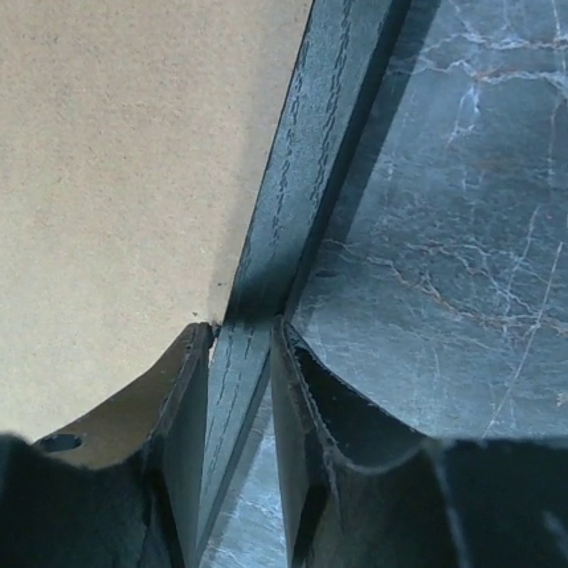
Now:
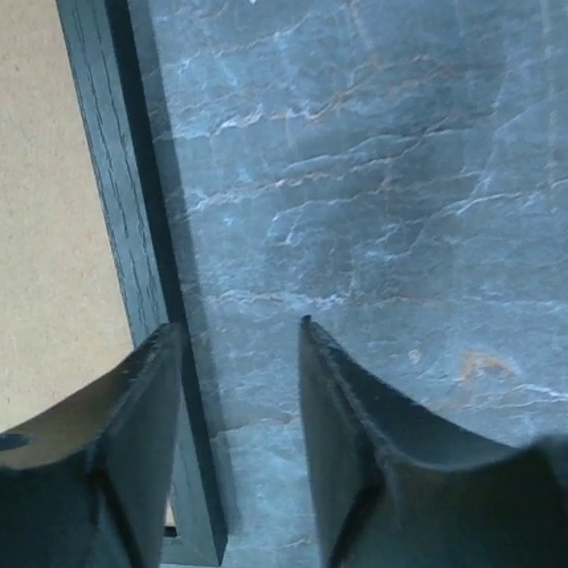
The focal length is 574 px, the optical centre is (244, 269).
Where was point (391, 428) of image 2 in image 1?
on the gripper
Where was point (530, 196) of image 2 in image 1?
out of view
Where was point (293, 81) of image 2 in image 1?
out of view
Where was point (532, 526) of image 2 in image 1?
on the gripper
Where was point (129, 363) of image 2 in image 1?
on the gripper
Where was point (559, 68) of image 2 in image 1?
out of view
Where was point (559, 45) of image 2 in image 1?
out of view
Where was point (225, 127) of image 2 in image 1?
out of view
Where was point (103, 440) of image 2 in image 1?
on the gripper
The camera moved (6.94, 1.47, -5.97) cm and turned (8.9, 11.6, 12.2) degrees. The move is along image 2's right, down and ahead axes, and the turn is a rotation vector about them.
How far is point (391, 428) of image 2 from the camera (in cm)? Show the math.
Same point in image 1: it moves with the camera, so can't triangulate
Depth ≈ 7.9 cm
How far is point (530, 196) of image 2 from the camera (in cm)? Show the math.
Same point in image 1: out of view, so can't triangulate
Depth ≈ 16.6 cm
